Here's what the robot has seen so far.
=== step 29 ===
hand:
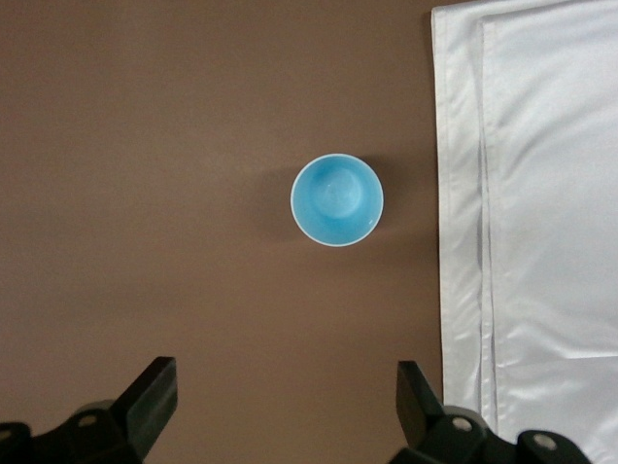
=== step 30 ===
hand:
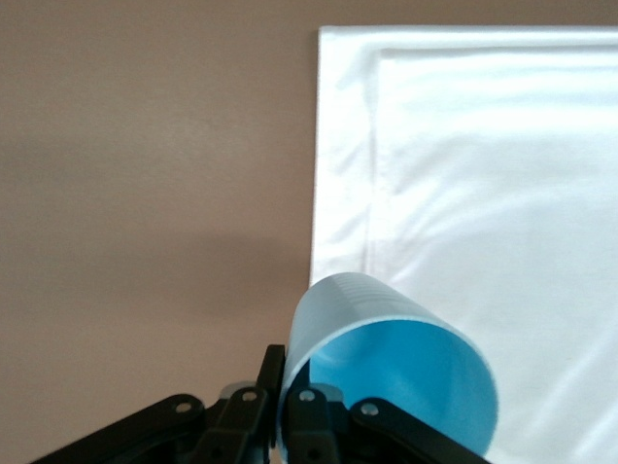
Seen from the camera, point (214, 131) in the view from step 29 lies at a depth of fifteen inches.
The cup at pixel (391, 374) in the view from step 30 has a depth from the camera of seven inches.
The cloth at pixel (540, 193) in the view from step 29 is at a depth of fifteen inches.
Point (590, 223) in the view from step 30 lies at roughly eleven inches from the camera.
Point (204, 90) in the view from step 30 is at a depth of eleven inches.
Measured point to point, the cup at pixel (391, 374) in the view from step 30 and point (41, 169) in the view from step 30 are twelve inches apart.
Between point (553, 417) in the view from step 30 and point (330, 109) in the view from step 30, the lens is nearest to point (330, 109) in the view from step 30.
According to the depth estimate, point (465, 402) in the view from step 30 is six inches from the camera.
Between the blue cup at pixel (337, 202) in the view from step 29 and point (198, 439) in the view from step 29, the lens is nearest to the blue cup at pixel (337, 202) in the view from step 29.
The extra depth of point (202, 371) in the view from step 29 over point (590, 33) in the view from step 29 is four inches.
